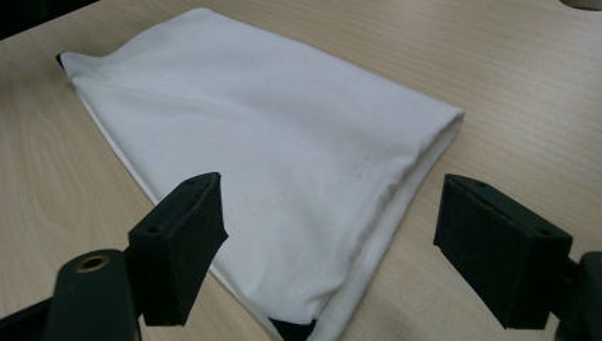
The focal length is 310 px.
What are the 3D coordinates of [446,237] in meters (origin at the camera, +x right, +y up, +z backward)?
(0.043, -0.020, -0.091)

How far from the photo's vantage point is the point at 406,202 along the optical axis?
179 mm

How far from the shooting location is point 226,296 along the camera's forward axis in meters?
0.16

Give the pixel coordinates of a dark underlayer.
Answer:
[296,328]

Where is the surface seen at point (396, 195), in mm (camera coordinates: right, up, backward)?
(57, -15, -183)

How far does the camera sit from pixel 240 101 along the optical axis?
0.26 meters

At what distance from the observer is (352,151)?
20.4 centimetres

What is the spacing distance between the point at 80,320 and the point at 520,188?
0.669 feet

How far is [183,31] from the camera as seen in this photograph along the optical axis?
33.8cm

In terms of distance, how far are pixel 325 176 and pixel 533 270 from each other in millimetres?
135

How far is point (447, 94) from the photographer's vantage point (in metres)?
0.23

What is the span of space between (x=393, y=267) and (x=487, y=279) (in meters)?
0.08

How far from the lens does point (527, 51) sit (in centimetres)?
25.1

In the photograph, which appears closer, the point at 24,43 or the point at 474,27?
the point at 474,27

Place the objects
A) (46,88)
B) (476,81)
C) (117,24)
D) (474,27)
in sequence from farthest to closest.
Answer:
(117,24) → (46,88) → (474,27) → (476,81)

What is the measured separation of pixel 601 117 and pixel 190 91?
0.30m

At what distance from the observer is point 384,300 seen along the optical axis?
0.15 meters

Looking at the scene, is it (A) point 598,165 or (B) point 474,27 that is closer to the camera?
(A) point 598,165
